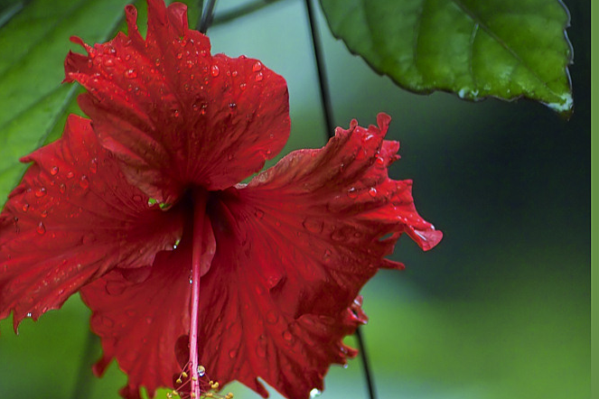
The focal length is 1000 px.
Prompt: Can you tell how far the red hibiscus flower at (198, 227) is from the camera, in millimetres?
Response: Approximately 265 millimetres.

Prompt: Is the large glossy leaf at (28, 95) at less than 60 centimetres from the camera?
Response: Yes

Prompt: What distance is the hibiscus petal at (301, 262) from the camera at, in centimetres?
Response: 26.1 centimetres from the camera.

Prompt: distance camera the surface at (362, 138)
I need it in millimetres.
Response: Approximately 249 millimetres.

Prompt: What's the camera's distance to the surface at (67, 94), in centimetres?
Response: Its depth is about 28.7 centimetres.

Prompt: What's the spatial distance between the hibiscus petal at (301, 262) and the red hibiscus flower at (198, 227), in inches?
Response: Straight line: 1.1 inches.

